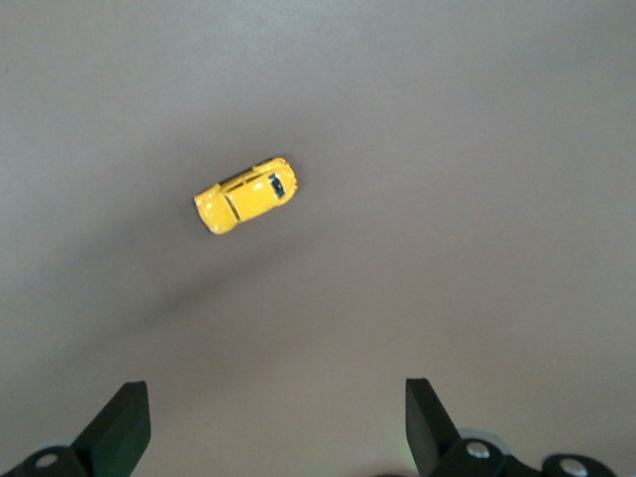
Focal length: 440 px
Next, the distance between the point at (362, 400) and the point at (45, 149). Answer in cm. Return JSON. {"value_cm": 47.6}
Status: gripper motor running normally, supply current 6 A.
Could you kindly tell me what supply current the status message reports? The reported supply current is 6 A.
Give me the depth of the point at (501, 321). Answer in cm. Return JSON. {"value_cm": 57.3}
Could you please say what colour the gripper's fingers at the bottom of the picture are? Mostly black
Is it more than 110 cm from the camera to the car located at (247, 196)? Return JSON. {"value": false}
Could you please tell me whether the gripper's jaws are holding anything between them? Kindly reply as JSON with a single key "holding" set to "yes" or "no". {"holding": "no"}
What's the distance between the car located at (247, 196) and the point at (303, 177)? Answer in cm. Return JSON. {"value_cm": 6.9}
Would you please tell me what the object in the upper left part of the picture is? It is a small toy car.
